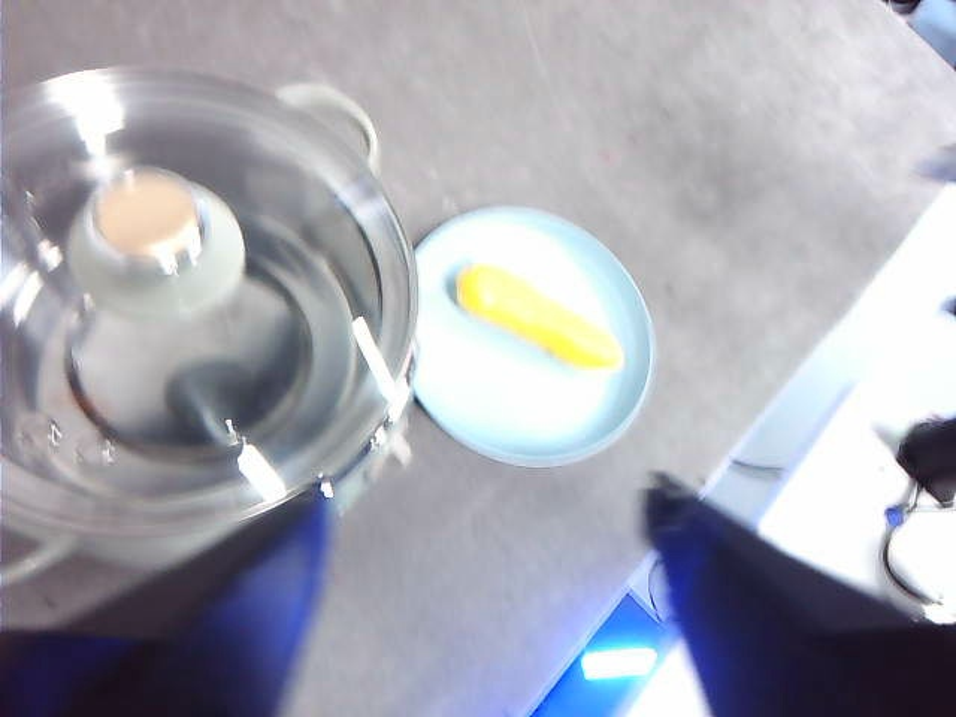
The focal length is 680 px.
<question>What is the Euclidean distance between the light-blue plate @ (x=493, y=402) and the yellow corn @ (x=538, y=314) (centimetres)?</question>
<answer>Somewhere around 7.2 centimetres.</answer>
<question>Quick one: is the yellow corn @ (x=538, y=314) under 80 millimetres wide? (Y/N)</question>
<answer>Y</answer>
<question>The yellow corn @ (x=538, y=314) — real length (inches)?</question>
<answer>Probably 5.4 inches.</answer>
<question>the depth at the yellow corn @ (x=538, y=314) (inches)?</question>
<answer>Depth: 19.3 inches.</answer>
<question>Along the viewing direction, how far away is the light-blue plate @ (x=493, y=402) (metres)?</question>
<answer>I'd say 0.488 metres.</answer>
